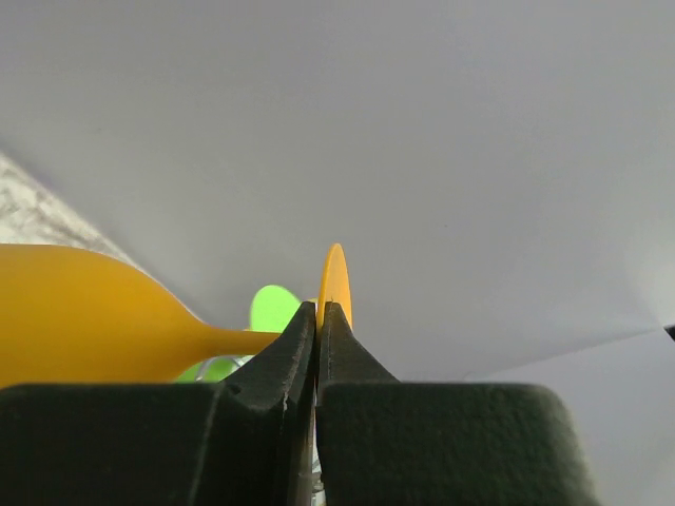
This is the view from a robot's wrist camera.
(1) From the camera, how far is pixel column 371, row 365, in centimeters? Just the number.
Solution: 8.8
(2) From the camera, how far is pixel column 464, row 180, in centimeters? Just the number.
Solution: 60.7
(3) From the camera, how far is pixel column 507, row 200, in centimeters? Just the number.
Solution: 64.0
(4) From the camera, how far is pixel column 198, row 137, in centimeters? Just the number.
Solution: 53.1
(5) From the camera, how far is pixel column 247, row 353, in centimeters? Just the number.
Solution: 15.6
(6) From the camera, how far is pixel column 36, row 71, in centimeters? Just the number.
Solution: 45.7
